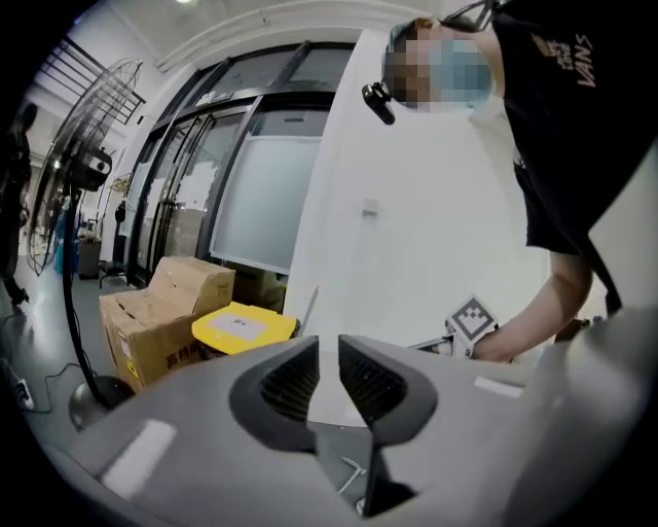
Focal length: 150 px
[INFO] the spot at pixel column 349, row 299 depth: 32.3 inches
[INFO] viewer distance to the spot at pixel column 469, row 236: 31.8 inches
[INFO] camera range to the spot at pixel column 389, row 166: 32.5 inches
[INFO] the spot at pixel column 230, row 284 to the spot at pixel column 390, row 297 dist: 40.2 inches
